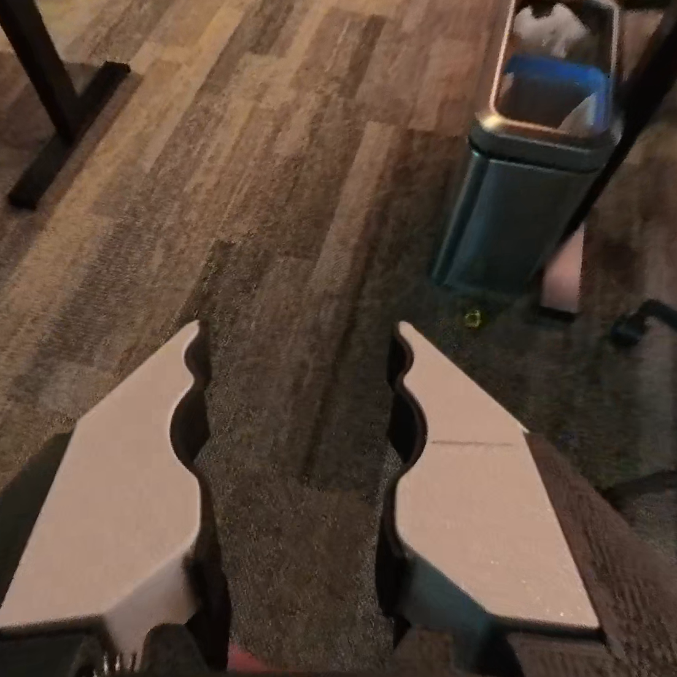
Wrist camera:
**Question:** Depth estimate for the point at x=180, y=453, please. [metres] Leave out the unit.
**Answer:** 0.090

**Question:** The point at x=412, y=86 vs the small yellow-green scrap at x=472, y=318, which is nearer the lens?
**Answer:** small yellow-green scrap at x=472, y=318

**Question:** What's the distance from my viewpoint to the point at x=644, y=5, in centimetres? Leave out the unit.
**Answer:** 145.7

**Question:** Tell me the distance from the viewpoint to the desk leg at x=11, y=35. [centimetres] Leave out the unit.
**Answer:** 108.5

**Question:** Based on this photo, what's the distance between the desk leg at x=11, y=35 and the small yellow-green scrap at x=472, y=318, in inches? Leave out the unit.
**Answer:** 46.6

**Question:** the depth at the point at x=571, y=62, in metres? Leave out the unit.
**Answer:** 0.912

